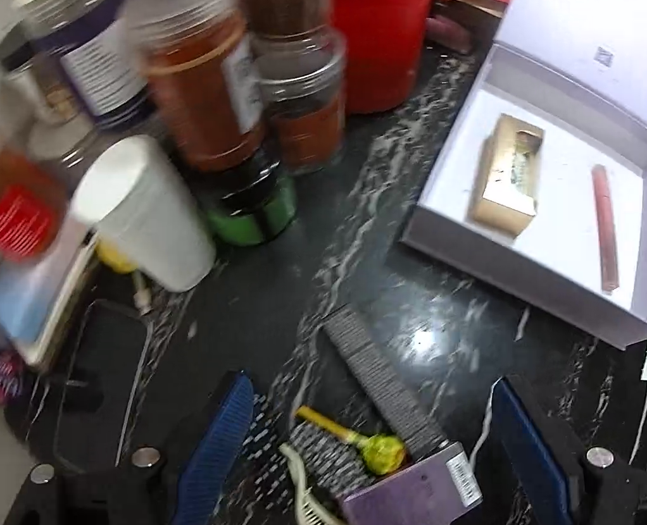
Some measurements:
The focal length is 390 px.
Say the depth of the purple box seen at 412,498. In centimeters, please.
20.7 centimeters

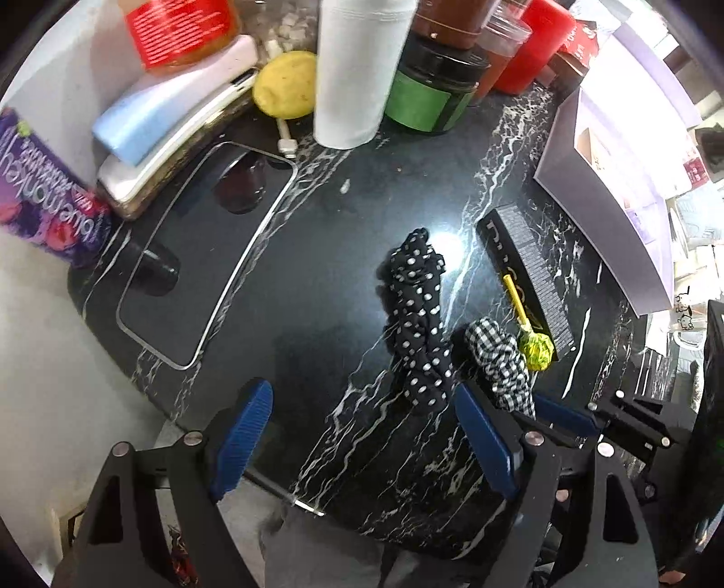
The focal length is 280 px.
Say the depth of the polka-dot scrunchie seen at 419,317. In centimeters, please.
14.0 centimeters

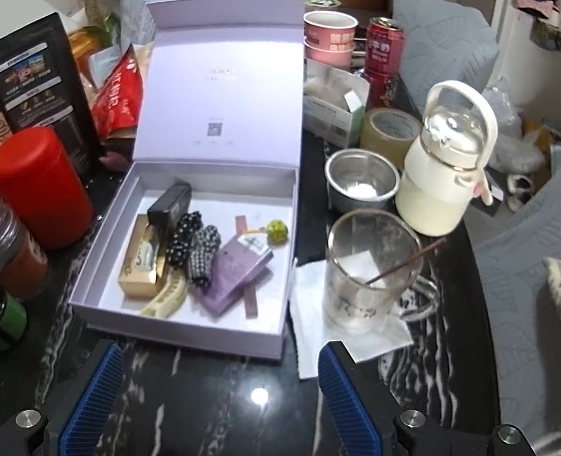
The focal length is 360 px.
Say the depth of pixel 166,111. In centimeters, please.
45.1 centimeters

